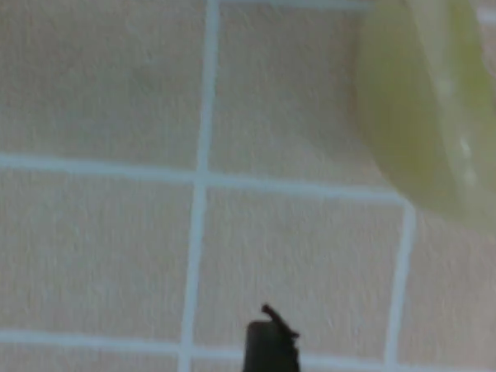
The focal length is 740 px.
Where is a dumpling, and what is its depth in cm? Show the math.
Location: (439, 117)
Edge pixels: (352, 128), (494, 82)
Apparent size = √((494 - 352)² + (128 - 82)²) = 149 px
Actual size ≈ 3.4 cm
Depth = focal length · actual size / apparent size = 740 · 3.4 / 149 = 16.9 cm
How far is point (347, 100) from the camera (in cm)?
16.9
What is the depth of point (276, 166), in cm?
17.1
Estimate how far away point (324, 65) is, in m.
0.167
